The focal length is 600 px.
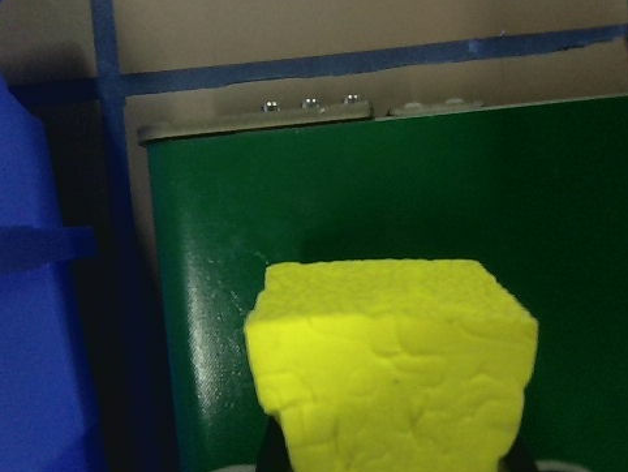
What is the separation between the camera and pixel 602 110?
0.194 metres

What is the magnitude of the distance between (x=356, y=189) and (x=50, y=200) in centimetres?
12.8

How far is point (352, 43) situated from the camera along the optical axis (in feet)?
0.833

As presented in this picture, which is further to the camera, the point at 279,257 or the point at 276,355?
the point at 279,257

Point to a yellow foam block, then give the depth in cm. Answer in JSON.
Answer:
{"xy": [392, 407], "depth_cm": 13.1}

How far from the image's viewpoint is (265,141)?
0.197 m

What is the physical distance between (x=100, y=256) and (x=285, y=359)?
0.158 m

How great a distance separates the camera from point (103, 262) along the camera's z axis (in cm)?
26.3

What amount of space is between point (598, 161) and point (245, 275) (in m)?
0.123

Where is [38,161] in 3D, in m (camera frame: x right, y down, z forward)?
(-0.108, -0.030, 0.241)

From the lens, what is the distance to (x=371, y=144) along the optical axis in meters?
0.196

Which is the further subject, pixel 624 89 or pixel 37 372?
pixel 624 89

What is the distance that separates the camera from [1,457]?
18.0 centimetres

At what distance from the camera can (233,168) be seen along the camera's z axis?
7.78 inches

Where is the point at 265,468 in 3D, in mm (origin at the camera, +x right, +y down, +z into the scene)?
(-10, 49, 129)

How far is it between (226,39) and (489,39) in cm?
11.2

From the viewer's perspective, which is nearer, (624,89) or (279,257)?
(279,257)

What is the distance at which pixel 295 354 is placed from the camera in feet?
0.428
